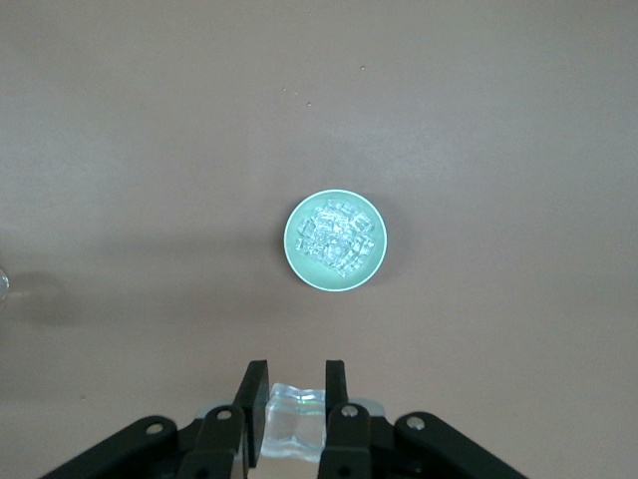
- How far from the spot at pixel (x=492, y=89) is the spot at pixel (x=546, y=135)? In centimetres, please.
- Roughly 10.0 centimetres.
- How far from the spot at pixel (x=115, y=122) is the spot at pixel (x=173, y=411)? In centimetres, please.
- Roughly 44.0 centimetres.
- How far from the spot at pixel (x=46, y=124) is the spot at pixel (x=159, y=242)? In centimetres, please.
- Roughly 22.6 centimetres.
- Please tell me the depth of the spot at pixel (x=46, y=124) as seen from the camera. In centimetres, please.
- Roughly 53.8 centimetres.
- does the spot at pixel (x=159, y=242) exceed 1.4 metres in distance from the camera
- Nope.
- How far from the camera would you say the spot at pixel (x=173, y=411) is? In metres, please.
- Roughly 0.597 metres.
